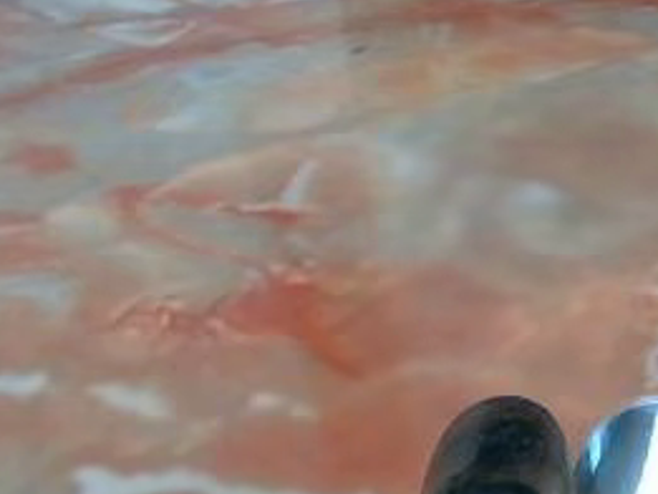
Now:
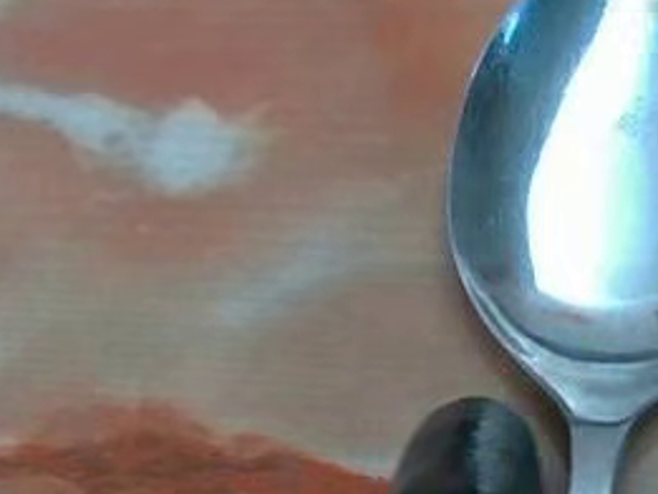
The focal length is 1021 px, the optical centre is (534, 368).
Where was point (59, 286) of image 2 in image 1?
out of view
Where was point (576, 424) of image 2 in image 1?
out of view
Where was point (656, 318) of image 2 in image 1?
out of view
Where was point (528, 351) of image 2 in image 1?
out of view
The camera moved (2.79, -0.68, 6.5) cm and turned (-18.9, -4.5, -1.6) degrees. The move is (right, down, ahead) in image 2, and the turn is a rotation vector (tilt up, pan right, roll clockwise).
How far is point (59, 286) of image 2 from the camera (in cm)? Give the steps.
In image 1: out of view, so can't triangulate
Depth ≈ 12.1 cm
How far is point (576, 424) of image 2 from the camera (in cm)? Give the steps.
In image 1: out of view, so can't triangulate
Depth ≈ 10.3 cm
